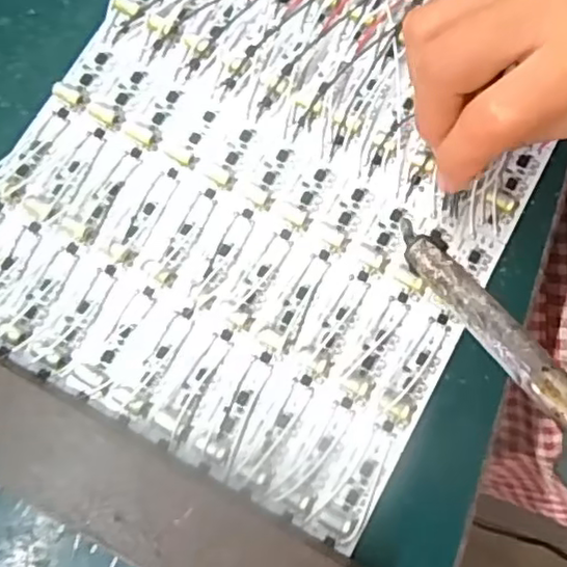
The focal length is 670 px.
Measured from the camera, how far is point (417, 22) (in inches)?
8.81

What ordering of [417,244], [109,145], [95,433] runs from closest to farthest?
[417,244] → [95,433] → [109,145]

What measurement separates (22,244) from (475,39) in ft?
0.627

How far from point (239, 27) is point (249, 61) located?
0.018 metres

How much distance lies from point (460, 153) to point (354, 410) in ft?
0.347

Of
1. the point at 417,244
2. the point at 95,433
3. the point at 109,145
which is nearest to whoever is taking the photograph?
the point at 417,244

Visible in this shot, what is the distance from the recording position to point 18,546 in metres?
0.264

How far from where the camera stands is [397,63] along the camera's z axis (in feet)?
0.917

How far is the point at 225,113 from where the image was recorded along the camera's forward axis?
28.4cm

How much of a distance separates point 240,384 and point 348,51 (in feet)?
0.483

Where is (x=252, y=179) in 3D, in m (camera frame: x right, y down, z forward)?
(-0.012, -0.044, 0.278)

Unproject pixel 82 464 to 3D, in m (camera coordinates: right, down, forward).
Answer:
(-0.069, 0.062, 0.252)

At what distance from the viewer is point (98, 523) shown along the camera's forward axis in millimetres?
249

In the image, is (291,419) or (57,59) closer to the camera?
(291,419)

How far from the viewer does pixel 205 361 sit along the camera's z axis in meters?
0.269

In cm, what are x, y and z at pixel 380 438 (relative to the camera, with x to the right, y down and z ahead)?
(3.8, 5.8, 25.9)

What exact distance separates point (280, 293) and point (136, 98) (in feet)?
0.341

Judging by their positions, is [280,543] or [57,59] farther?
[57,59]

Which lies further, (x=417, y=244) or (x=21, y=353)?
(x=21, y=353)

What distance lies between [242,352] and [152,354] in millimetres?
35

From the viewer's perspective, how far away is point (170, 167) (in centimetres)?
28.1

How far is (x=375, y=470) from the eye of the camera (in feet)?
0.844

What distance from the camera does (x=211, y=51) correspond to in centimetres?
28.6
